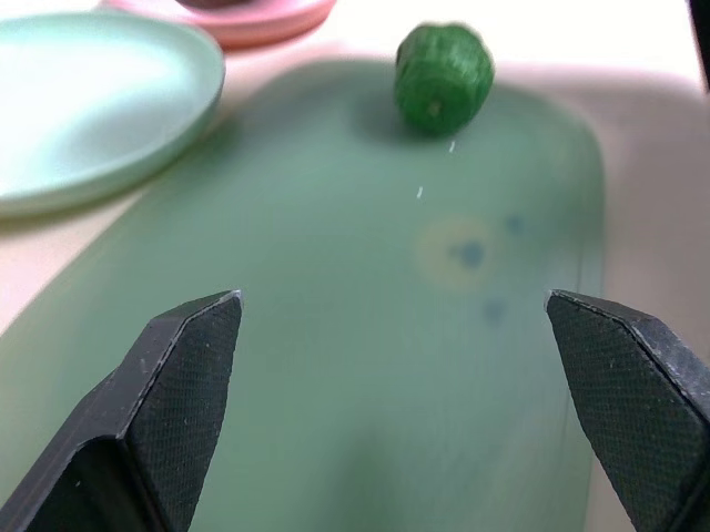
Taking depth into account, what's the distance between the green ball seen at (x=443, y=78) and the spot at (x=621, y=420)? Answer in m. Number only.
Answer: 0.189
Measure the spot at (x=575, y=134) to the spot at (x=256, y=67), straight line. Answer in m. Number only.
Answer: 0.215
Could you work out the distance between the spot at (x=454, y=419) and the spot at (x=60, y=293)? Answer in m. Number only.
Answer: 0.165
whether the green ball seen at (x=443, y=78) is farther from the viewer than the spot at (x=575, y=134)
(yes/no)
Answer: no
Is the spot at (x=454, y=419) at a shallower depth than the spot at (x=449, y=285)? (yes/no)
Answer: yes
